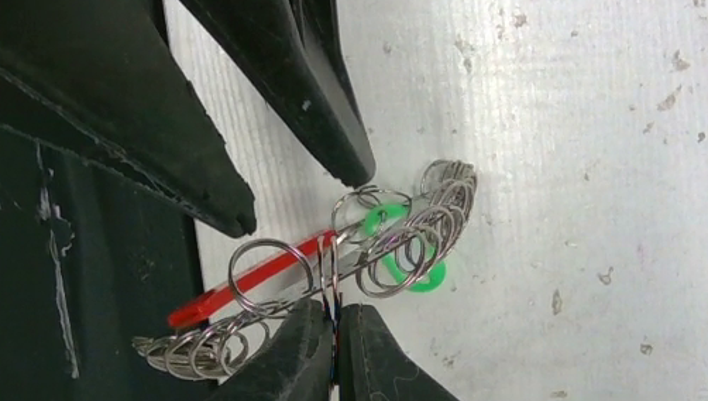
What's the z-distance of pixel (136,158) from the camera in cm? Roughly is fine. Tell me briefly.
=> 11 centimetres.
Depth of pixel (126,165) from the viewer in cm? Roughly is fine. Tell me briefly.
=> I'd say 11 centimetres.
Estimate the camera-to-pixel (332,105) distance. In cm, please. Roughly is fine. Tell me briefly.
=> 12 centimetres or so.
